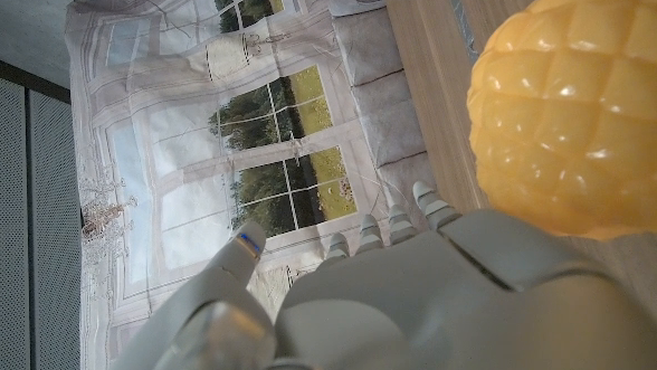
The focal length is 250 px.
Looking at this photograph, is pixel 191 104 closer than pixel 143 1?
Yes

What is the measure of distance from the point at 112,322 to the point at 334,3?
2.785ft

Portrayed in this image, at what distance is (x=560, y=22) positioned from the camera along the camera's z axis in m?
0.091

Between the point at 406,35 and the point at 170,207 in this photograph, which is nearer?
the point at 406,35

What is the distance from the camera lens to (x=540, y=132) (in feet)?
0.305

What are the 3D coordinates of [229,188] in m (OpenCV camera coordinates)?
(-0.206, 0.007, 0.521)

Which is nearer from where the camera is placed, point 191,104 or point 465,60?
point 465,60

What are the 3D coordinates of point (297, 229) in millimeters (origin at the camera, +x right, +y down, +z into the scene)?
(-60, 81, 489)

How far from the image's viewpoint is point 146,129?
23.27 inches

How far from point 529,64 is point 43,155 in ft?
5.762

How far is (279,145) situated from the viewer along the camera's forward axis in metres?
0.555

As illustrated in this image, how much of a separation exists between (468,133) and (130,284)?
702mm

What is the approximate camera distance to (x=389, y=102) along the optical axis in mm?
543

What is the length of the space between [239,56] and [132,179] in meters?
0.374

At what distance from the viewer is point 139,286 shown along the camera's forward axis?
531 mm

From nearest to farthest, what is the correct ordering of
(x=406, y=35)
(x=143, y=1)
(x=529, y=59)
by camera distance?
1. (x=529, y=59)
2. (x=406, y=35)
3. (x=143, y=1)

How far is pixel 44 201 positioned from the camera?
1118 millimetres

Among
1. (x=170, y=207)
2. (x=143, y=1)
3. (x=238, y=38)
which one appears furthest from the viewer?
(x=143, y=1)

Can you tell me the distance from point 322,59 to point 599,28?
1.860ft

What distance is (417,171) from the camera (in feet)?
1.658

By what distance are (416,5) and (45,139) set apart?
1.673 meters

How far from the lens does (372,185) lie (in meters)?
0.508

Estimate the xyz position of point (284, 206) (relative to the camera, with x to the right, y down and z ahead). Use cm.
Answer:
(-8.9, 4.0, 50.5)
